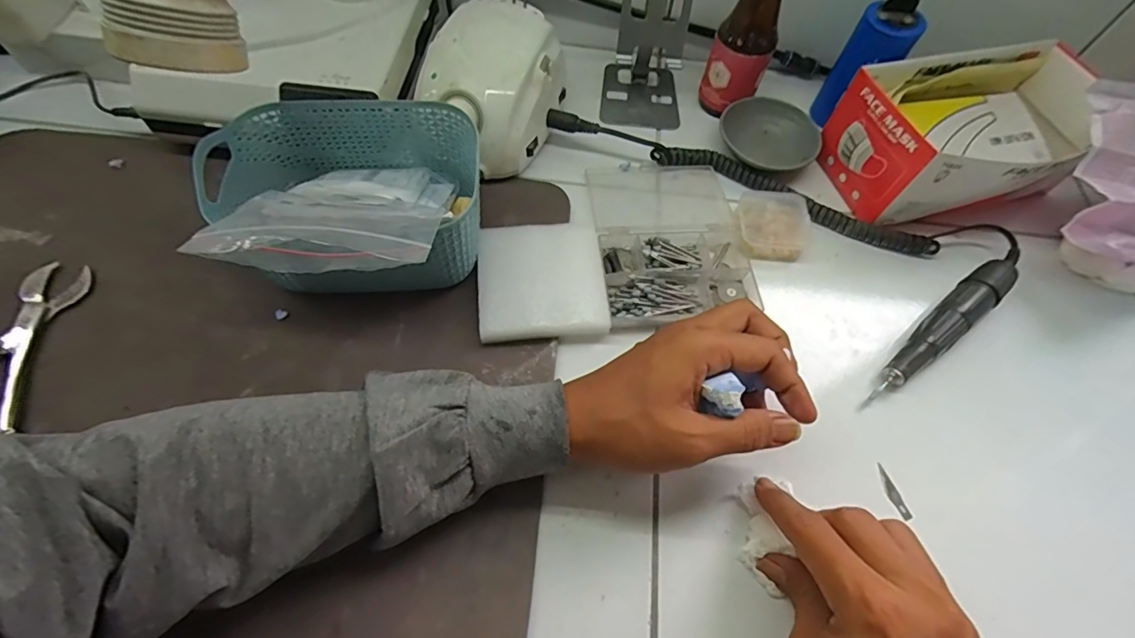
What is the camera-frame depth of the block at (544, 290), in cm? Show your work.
Edge pixels: (477, 283), (605, 283)
Real span parallel to the image plane ≈ 9.6 cm
Span in the image = 605 - 477 = 128 px
Focal length ≈ 500 px
Distance from the camera = focal length * real span / span in the image = 500 * 9.6 / 128 = 37.5 cm
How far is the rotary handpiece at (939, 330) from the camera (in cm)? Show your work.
Edge pixels: (859, 407), (1016, 265)
Real span parallel to the image plane ≈ 16.0 cm
Span in the image = sqrt((1016 - 859)^2 + (407 - 265)^2) = 212 px
Distance from the camera = focal length * real span / span in the image = 500 * 16.0 / 212 = 37.7 cm
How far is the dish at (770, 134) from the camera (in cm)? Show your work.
Edge pixels: (720, 133), (820, 133)
Real span parallel to the image plane ≈ 9.2 cm
Span in the image = 820 - 720 = 100 px
Distance from the camera = focal length * real span / span in the image = 500 * 9.2 / 100 = 46.0 cm
